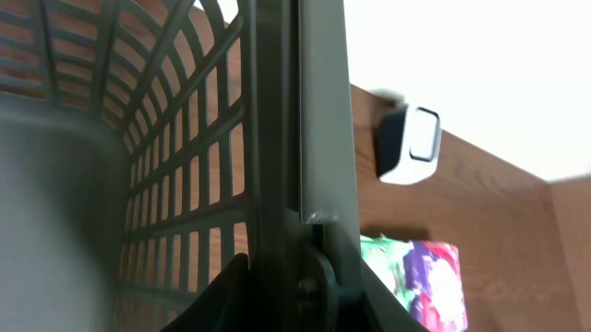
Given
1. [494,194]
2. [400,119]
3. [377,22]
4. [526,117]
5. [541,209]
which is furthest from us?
[541,209]

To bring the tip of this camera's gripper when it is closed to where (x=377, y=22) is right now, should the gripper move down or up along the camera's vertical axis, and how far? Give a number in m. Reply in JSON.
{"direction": "up", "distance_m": 0.224}

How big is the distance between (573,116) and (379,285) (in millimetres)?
746

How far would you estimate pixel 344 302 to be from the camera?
0.219ft

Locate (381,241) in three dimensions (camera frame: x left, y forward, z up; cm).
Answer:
(-12.0, 42.7, -10.6)

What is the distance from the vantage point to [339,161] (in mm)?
72

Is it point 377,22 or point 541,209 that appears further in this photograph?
point 541,209

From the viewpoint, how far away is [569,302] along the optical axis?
80.2cm

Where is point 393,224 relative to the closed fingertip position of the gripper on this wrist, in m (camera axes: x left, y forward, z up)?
(-0.161, 0.402, -0.063)

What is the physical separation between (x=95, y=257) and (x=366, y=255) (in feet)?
1.034

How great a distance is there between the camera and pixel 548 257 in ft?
2.635

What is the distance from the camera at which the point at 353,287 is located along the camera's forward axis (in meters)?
0.068

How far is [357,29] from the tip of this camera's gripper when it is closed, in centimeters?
39.0

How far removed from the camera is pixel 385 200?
503mm

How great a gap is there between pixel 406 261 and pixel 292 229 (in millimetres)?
405

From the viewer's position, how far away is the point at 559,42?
41.4 centimetres

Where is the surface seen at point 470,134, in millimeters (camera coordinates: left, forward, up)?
(-391, 675, 73)

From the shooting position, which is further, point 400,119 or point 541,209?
point 541,209

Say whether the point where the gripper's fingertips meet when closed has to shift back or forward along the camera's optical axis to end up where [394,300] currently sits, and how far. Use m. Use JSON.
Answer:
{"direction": "back", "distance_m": 0.030}

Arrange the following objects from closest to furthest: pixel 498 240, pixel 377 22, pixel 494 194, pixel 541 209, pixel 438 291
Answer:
pixel 377 22 < pixel 438 291 < pixel 498 240 < pixel 494 194 < pixel 541 209

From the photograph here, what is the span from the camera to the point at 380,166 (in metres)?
0.499

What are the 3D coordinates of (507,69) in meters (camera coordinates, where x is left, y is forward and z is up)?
(-0.330, 0.468, 0.153)

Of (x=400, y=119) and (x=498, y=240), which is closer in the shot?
(x=400, y=119)

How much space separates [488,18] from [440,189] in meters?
0.327

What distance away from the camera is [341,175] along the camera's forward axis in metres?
0.071

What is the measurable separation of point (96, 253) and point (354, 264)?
0.929 feet

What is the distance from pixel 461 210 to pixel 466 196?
45mm
